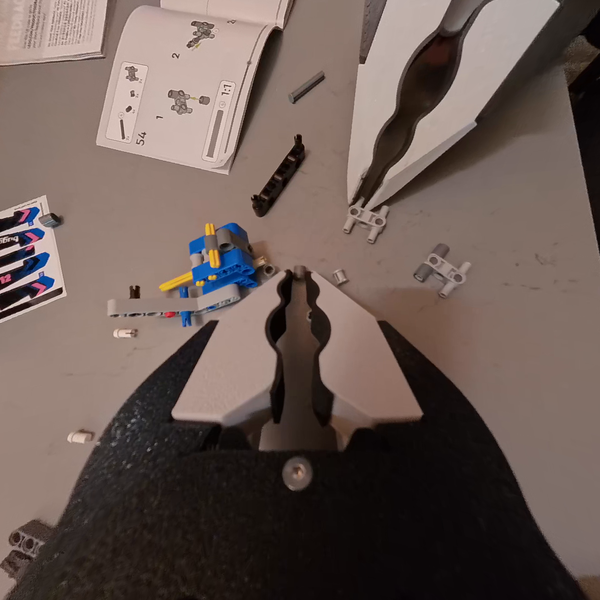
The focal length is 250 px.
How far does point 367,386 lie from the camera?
0.236 ft

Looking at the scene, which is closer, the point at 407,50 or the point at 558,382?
the point at 407,50

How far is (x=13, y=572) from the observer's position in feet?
0.41

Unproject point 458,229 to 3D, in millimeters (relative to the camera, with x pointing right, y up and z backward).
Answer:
(97, 43, -154)

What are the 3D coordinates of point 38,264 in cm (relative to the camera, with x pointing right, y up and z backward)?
(-17.2, 2.3, -16.6)

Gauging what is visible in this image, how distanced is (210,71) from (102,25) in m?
0.12

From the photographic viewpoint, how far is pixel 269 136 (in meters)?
0.18

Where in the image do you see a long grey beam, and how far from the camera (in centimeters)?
(156, 306), 13.4 centimeters

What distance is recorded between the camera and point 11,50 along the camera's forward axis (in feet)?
0.67

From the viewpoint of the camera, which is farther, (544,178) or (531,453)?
(544,178)

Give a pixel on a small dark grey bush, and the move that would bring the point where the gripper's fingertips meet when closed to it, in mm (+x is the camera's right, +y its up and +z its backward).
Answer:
(299,271), offset (0, 3, 1)

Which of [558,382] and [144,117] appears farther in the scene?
[144,117]

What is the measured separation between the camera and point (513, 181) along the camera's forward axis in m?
0.16

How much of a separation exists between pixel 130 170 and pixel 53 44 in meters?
0.14

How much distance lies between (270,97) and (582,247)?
0.22 m

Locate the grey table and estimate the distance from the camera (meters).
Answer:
(487,341), 0.140 meters

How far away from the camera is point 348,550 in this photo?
4.1 cm

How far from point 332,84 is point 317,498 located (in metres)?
0.24

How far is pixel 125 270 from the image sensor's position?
0.532 feet

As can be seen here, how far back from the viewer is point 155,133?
0.18 metres
